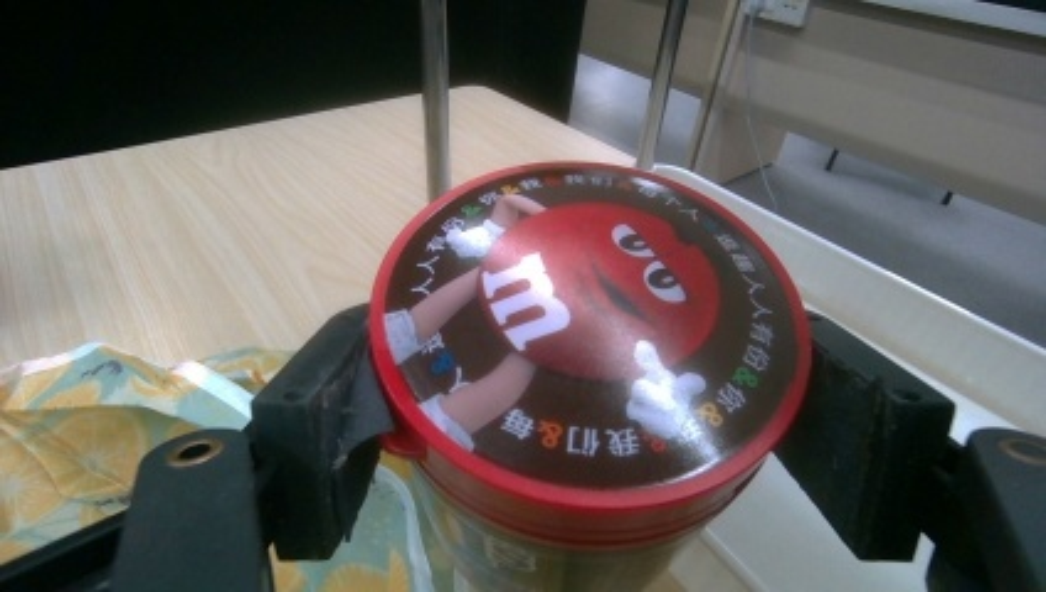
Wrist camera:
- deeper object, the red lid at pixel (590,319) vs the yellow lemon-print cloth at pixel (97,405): yellow lemon-print cloth
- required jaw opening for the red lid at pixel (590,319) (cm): 6.3
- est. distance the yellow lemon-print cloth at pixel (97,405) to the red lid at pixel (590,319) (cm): 21.6
